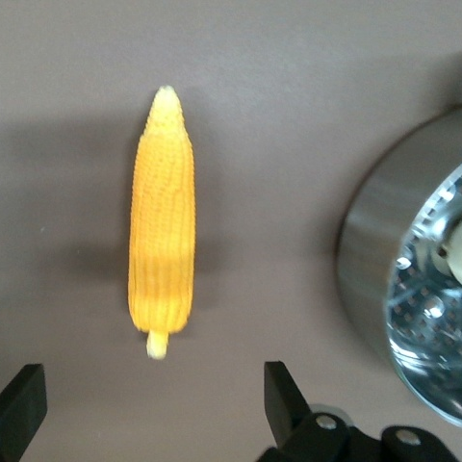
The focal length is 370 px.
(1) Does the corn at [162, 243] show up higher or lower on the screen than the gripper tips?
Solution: higher
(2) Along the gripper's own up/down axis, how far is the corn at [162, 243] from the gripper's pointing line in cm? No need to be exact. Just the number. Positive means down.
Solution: -4
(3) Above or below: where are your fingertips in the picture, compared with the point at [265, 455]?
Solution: above
